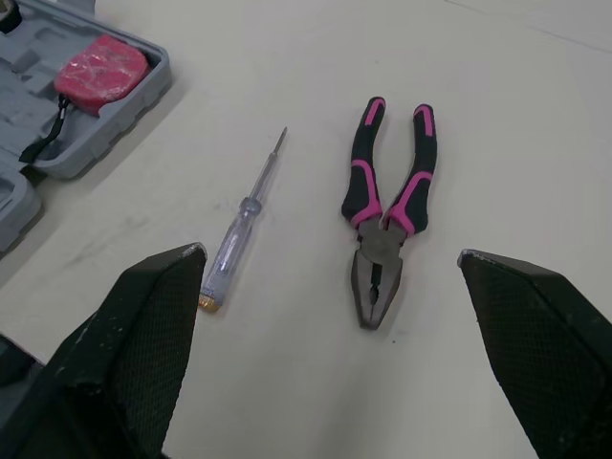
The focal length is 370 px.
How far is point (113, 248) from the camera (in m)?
0.218
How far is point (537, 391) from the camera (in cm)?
7.0
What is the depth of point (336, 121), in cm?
25.7
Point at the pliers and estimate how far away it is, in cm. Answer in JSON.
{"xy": [383, 233], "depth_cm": 20.6}
